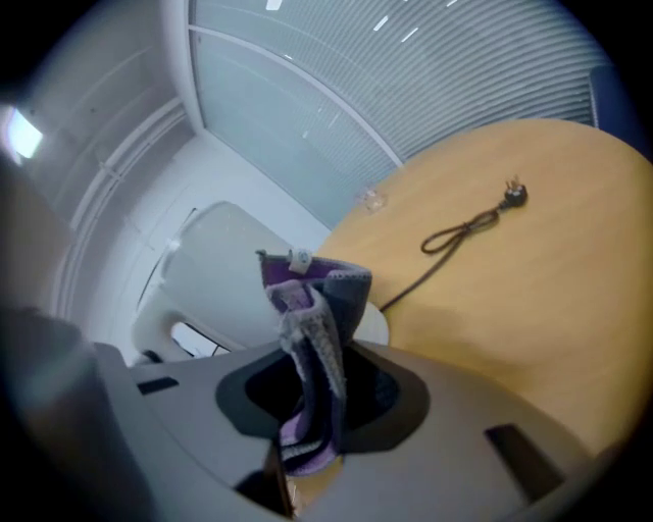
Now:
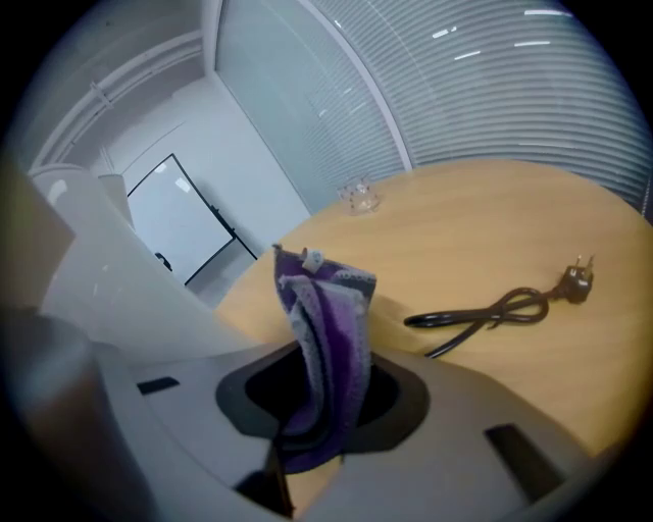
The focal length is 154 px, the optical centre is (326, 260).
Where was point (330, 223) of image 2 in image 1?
[355, 226]
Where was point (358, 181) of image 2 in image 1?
[366, 189]
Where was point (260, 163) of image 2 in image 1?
[273, 198]
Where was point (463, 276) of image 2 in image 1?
[448, 221]
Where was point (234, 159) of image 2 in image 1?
[249, 201]
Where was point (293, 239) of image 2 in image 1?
[328, 247]
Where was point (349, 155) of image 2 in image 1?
[348, 168]
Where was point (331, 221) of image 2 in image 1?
[355, 224]
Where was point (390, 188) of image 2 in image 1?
[390, 185]
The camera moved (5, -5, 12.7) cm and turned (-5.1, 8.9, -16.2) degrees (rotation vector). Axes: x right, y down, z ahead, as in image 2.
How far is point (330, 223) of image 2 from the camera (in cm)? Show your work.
Match in image 1: (355, 226)
Lens distortion: small
Corrected for the turn = (355, 226) rotated by (5.1, -8.9, 16.2) degrees = (342, 219)
Shift in x = 342 - 330 = 12 px
Pixels from centre = 342 - 326 = 16 px
Depth = (focal length · move right - pixels from centre · move ahead) / shift = (154 · 5 - 16 · 12.7) / 12 = (770 - 203.2) / 12 = 566.8 / 12 = 47.2 cm
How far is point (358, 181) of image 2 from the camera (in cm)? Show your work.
Match in image 1: (366, 189)
Lens distortion: small
Corrected for the turn = (366, 189) rotated by (5.1, -8.9, 16.2) degrees = (363, 186)
Shift in x = 363 - 358 = 5 px, too small to triangulate
Estimated depth ≈ 34.9 cm
